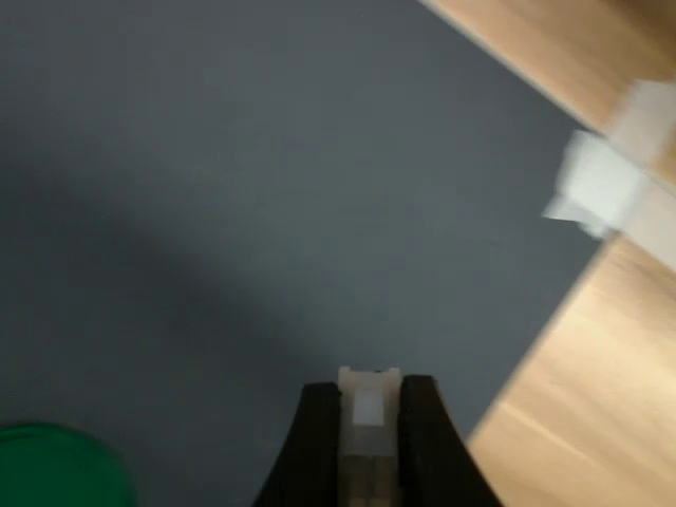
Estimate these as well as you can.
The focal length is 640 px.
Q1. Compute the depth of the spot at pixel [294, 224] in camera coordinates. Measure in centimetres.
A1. 29.6cm.

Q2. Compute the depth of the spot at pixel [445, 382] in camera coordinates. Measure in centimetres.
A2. 31.8cm.

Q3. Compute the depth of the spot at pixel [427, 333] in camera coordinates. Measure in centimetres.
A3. 31.3cm.

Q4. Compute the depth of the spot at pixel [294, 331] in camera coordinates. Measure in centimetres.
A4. 30.4cm.

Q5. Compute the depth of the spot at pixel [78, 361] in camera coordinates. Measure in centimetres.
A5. 29.4cm.

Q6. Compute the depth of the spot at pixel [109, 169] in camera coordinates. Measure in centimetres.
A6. 28.2cm.

